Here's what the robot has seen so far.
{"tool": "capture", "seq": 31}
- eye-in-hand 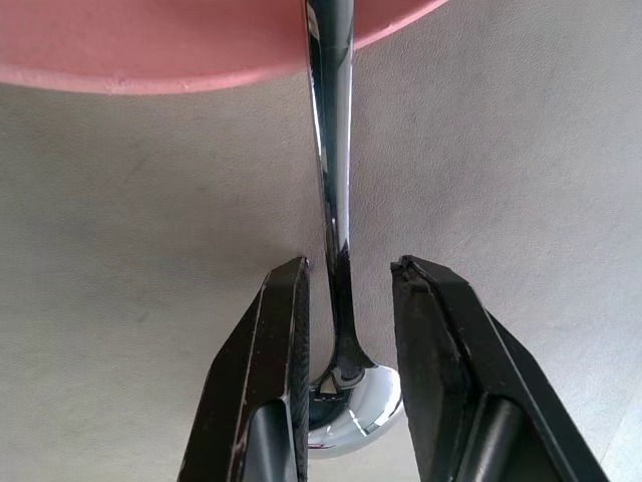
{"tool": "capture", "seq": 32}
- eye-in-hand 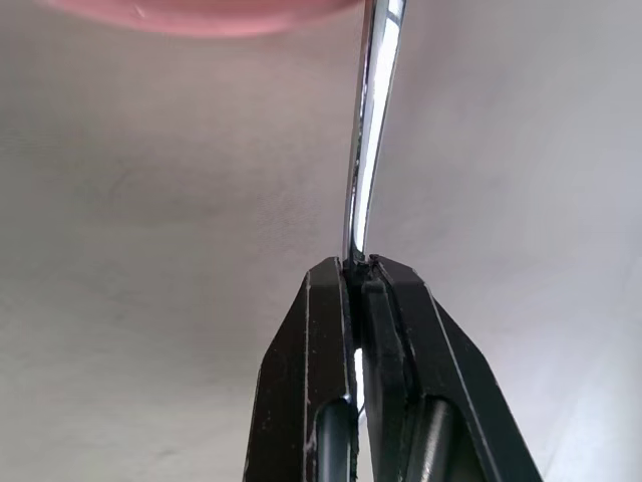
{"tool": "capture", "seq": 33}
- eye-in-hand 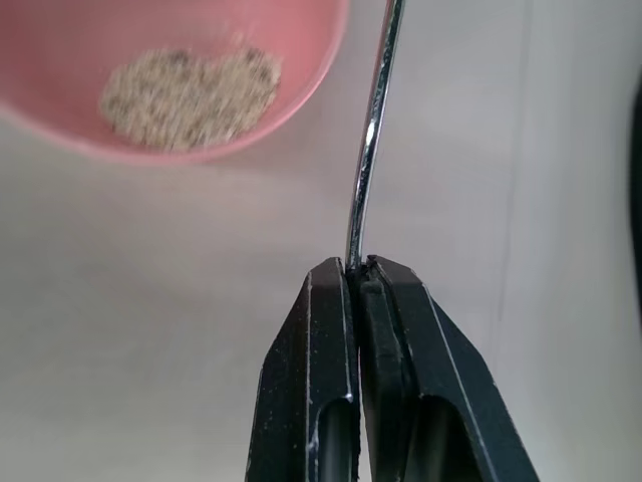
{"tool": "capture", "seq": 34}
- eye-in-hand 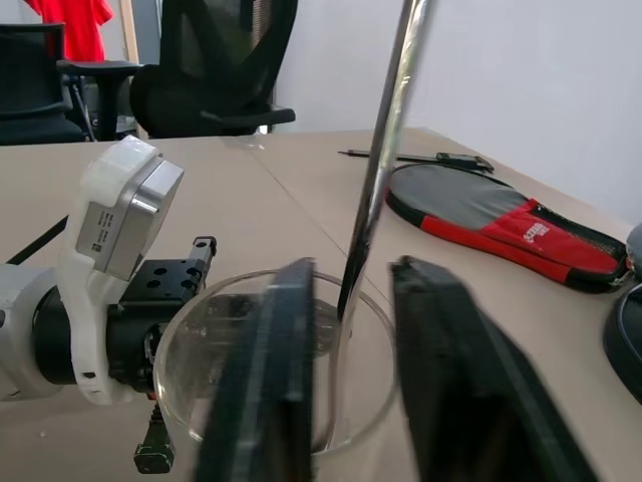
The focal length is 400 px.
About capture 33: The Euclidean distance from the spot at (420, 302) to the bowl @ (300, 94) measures 4.0 inches.
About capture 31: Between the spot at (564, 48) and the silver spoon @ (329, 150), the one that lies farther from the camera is the spot at (564, 48).
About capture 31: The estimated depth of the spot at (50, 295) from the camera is 3.5 inches.
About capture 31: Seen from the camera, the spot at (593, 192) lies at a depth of 4.7 inches.
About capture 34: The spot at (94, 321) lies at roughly 5.8 inches from the camera.
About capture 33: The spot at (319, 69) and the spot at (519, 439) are 5.2 inches apart.
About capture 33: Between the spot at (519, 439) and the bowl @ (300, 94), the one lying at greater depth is the bowl @ (300, 94).
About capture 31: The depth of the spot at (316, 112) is 3.0 inches.
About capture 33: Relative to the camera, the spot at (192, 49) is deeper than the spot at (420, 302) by 3.4 inches.
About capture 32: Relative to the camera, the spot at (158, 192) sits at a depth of 4.0 inches.
